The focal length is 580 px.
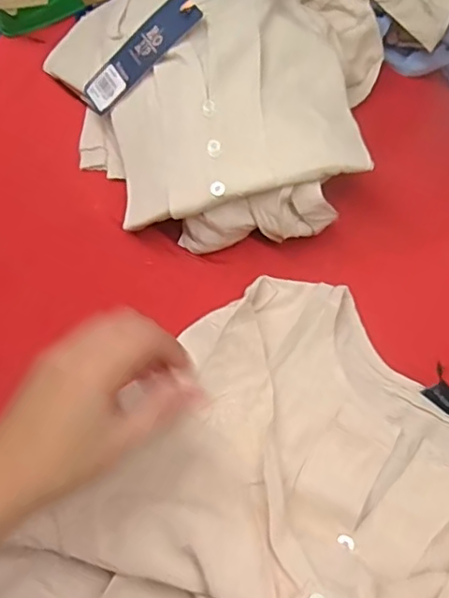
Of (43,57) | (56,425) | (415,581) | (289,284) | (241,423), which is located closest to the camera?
(56,425)

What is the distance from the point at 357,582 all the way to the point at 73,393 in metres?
0.20

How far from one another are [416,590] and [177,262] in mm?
280

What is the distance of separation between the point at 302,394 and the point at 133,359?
15.2cm

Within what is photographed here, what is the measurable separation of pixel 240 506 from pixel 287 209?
0.21 metres

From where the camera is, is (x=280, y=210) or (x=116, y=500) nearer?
(x=116, y=500)

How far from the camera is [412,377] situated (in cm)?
42.4

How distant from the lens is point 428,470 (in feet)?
1.30

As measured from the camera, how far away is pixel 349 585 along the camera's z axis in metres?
0.35

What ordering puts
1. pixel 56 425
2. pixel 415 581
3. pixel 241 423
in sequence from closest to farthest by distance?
pixel 56 425 < pixel 415 581 < pixel 241 423

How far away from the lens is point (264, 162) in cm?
42.6

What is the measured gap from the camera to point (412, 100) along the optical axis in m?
0.53

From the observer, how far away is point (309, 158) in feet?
1.40

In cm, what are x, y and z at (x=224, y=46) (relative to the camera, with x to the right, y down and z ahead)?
(0.0, -20.3, 46.0)

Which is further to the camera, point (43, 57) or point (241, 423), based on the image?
point (43, 57)

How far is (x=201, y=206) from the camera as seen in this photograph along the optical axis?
432 millimetres

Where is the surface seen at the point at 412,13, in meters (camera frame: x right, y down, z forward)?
(0.159, -0.241, 0.480)

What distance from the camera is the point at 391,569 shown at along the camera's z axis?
371mm

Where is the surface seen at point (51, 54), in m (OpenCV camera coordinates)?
(-0.170, -0.241, 0.567)

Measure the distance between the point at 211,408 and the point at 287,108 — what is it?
9.19 inches

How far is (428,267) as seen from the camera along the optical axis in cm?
46.1

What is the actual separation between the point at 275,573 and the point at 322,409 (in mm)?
116
